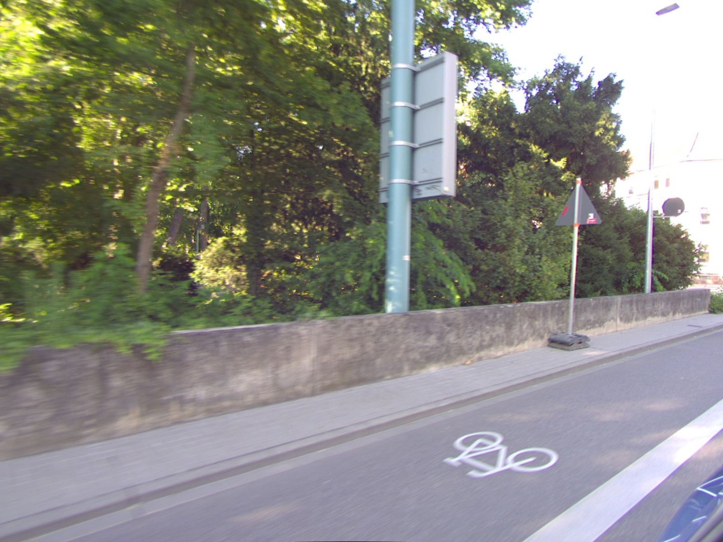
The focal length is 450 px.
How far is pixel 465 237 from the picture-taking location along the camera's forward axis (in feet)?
31.2

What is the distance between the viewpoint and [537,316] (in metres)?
7.98

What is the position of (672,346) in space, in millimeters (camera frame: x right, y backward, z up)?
(6182, -9075, -1448)

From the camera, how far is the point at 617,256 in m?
13.7

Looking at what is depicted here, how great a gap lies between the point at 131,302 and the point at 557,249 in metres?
9.42

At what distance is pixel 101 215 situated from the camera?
7.09 meters

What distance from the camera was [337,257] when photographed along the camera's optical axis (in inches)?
318

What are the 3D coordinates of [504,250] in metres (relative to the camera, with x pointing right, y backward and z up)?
(2.91, -9.18, 0.39)

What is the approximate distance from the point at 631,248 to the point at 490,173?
4.69 metres

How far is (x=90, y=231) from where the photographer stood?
305 inches

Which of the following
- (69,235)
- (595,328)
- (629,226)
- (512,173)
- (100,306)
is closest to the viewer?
(100,306)

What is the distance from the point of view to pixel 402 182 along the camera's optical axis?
20.9 feet

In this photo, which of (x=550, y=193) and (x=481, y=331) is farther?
(x=550, y=193)

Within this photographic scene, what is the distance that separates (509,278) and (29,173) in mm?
8473

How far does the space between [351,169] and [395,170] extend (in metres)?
4.50

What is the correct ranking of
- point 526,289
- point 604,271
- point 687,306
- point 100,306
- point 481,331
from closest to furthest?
point 100,306 < point 481,331 < point 526,289 < point 604,271 < point 687,306

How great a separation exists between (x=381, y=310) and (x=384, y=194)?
173 cm

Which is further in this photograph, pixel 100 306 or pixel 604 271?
pixel 604 271

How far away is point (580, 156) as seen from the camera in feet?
41.3

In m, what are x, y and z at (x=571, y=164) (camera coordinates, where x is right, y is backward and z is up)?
(5.29, -11.37, 2.58)

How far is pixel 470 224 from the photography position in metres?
9.75

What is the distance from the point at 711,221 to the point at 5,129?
6202cm

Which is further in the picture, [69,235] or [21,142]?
[69,235]
